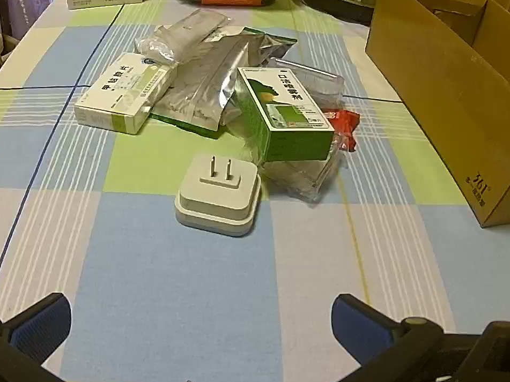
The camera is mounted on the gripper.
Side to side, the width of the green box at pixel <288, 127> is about 6.6 cm.
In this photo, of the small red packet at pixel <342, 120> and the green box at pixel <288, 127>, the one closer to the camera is the green box.
